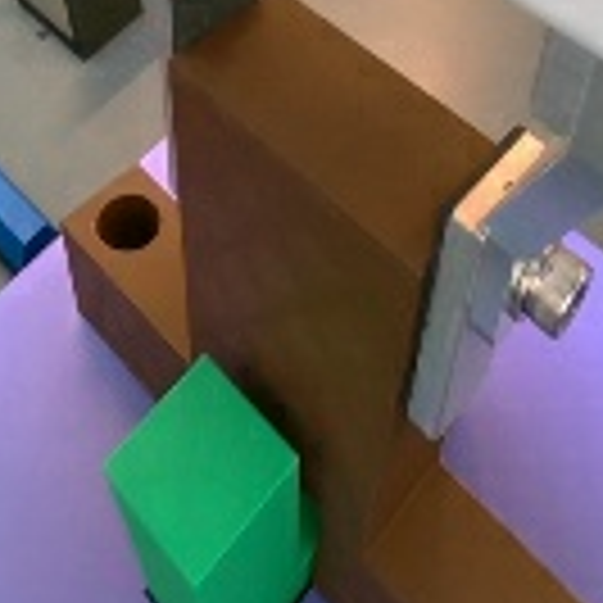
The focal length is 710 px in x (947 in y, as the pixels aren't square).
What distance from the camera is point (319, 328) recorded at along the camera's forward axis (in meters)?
0.141

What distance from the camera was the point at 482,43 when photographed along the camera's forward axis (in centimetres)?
38.3

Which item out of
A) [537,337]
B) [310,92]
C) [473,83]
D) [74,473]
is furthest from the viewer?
[473,83]

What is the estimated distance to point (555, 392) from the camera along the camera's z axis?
0.718ft

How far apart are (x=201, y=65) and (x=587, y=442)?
0.141m

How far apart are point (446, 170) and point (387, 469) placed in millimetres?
49

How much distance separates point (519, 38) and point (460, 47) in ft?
0.102

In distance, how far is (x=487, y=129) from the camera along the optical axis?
1.156 ft

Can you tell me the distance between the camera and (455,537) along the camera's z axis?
0.572 feet

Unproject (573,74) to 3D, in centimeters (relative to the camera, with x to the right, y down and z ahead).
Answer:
(3.6, -2.2, 9.7)

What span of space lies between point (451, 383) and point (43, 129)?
28.9 cm

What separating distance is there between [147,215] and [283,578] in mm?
107

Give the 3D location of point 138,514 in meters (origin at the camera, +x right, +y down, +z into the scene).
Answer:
(-0.033, 0.033, 0.142)

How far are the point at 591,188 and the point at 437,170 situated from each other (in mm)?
34

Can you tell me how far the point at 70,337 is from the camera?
0.753 feet

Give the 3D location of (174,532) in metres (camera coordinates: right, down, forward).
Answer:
(-0.026, 0.035, 0.139)

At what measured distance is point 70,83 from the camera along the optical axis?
373mm

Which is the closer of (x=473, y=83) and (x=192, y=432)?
(x=192, y=432)

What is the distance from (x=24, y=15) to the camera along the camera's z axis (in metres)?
0.402

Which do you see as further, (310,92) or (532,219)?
(310,92)

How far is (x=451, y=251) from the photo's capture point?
11.4 centimetres

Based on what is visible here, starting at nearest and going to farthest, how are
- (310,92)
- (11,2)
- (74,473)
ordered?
(310,92), (74,473), (11,2)

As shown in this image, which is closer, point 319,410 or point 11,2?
point 319,410
